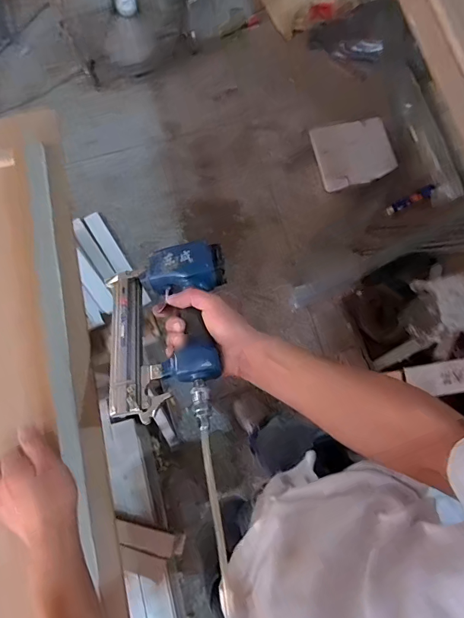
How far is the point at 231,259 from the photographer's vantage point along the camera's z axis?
1.544m

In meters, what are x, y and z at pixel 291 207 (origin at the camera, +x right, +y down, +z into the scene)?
(0.256, -0.441, 1.640)

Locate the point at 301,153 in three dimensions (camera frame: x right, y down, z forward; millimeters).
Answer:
(301, -669, 1631)

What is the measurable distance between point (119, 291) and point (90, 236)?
1144mm

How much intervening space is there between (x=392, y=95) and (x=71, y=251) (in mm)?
1582

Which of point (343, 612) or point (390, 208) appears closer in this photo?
point (343, 612)

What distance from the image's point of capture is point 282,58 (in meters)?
1.803

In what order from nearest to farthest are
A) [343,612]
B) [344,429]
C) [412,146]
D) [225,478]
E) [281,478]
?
[343,612] → [344,429] → [281,478] → [225,478] → [412,146]

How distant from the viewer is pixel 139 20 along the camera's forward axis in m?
1.577

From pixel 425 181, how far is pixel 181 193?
107.8 cm

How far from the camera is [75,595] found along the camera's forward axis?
0.364 meters

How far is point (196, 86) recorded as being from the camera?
1.728 meters

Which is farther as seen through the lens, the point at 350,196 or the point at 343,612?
the point at 350,196

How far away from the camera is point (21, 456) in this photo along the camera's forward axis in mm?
473

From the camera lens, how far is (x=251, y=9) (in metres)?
1.806

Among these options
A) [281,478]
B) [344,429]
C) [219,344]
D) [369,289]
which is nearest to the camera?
[344,429]

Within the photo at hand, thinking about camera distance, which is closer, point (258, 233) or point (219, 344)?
point (219, 344)

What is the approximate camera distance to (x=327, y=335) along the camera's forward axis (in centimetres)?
149.7

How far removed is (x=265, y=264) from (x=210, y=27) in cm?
120.0

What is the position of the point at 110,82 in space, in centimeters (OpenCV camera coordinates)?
(-55.3, -102.7, 171.5)

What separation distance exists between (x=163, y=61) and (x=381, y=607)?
1980 mm

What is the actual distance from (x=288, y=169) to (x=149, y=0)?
886mm

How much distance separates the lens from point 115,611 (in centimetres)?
47.8
